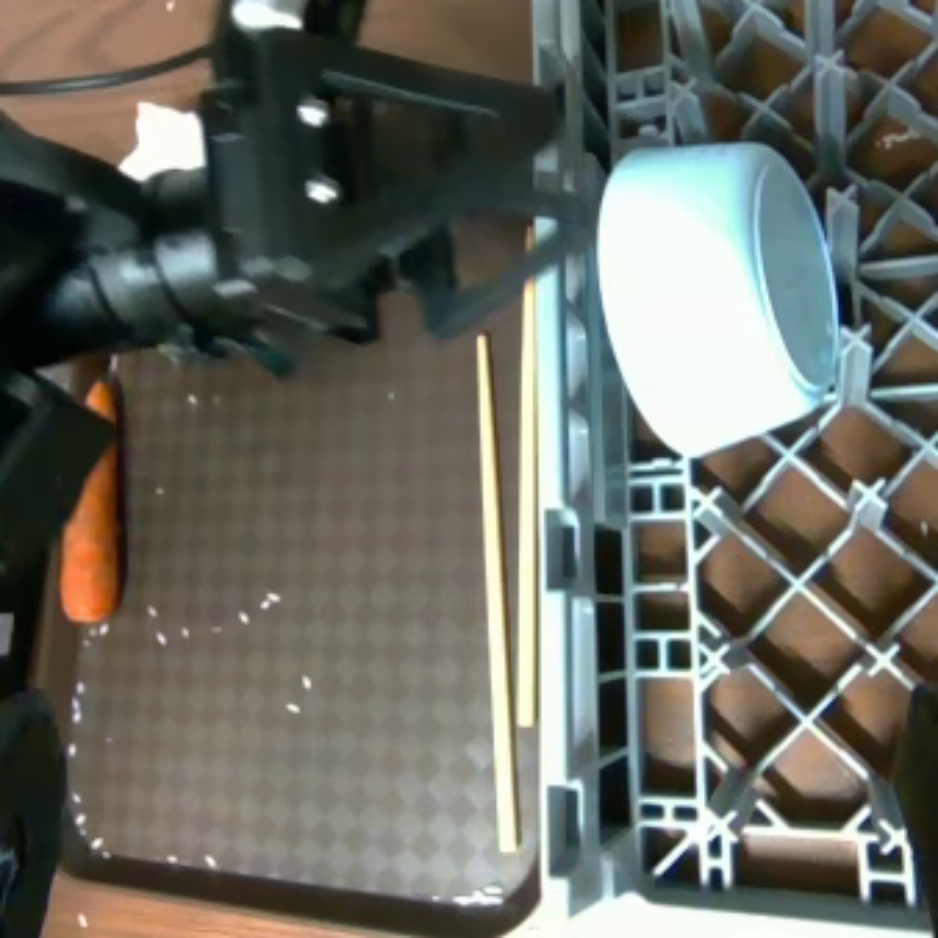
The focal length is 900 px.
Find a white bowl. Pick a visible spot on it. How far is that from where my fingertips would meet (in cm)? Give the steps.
Where the fingertips would meet: at (488, 764), depth ≈ 9.5 cm
White bowl: at (717, 295), depth ≈ 28.8 cm
Ahead = object depth − fingertip depth = 28.8 − 9.5 = 19.3 cm
Right of the fingertips ≈ 7.3 cm
Down from the fingertips ≈ -7.9 cm
Straight-line distance = √(ahead² + right² + down²) = √(19.3² + 7.3² + (-7.9)²) = 22.1 cm
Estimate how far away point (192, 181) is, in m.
0.283
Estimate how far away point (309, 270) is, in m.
0.230
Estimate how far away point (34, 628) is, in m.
0.515
